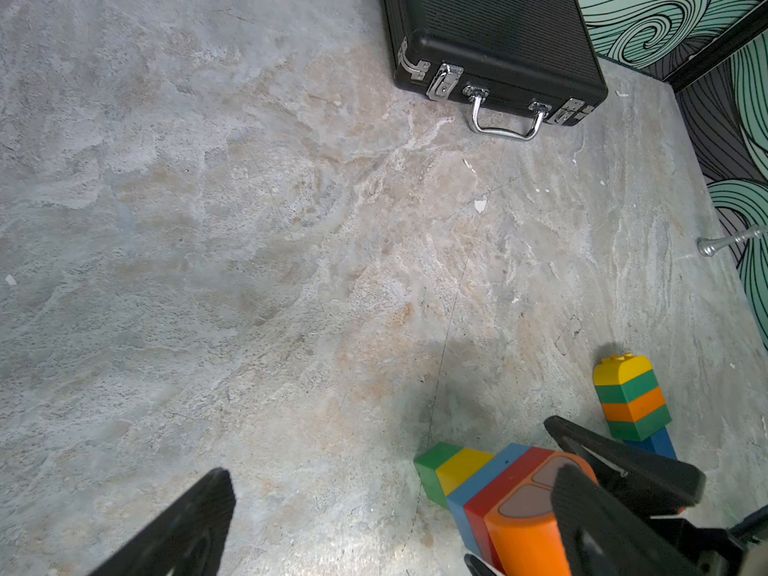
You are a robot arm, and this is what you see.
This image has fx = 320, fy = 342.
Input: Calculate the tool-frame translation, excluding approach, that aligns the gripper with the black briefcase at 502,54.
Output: Right 12.5 centimeters / up 15.0 centimeters
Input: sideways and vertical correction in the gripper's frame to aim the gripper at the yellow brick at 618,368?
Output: Right 25.1 centimeters / down 14.4 centimeters
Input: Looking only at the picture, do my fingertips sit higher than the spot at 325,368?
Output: No
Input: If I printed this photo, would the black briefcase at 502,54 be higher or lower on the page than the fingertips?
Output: Higher
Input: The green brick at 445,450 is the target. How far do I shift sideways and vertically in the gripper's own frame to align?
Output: Right 4.3 centimeters / down 14.2 centimeters
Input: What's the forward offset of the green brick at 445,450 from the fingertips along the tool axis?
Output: 12.3 centimeters
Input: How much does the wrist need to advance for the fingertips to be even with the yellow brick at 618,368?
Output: 22.4 centimeters
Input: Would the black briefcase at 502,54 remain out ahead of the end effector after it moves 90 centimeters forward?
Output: No
